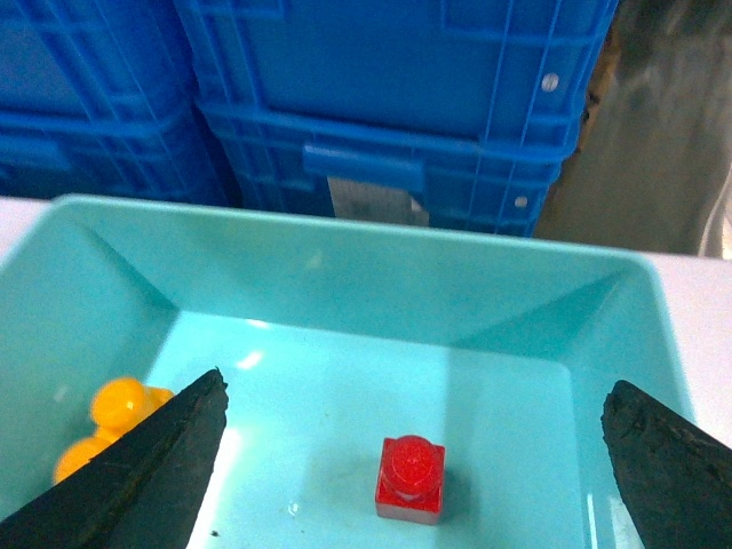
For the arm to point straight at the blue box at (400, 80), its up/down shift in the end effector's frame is 0.032 m up.
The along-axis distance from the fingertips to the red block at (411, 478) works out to 0.061 m.
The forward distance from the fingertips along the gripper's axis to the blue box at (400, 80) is 0.292 m.
